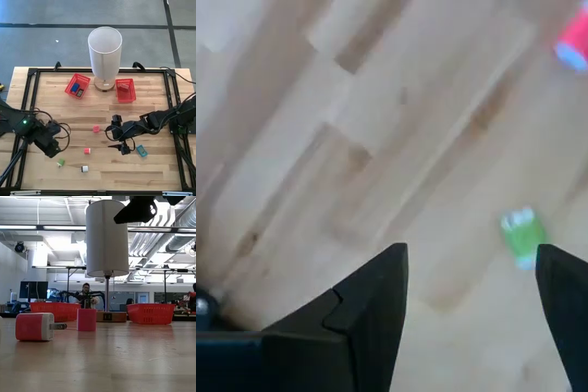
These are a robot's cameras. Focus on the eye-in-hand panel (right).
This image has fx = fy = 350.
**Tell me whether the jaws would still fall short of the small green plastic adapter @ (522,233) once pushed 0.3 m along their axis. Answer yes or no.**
no

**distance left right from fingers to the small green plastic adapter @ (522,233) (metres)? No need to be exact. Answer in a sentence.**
The lateral offset of the small green plastic adapter @ (522,233) from the gripper fingertips is 0.06 m to the right.

